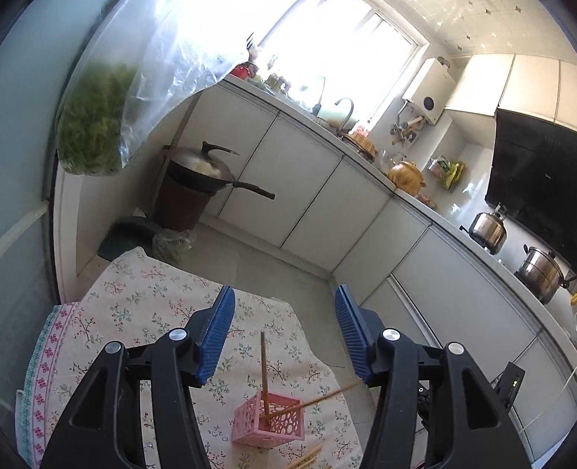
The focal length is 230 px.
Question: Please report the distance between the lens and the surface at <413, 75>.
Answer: around 139.7 cm

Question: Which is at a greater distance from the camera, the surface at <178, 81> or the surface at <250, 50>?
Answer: the surface at <250, 50>

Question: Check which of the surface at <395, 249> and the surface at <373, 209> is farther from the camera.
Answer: the surface at <373, 209>

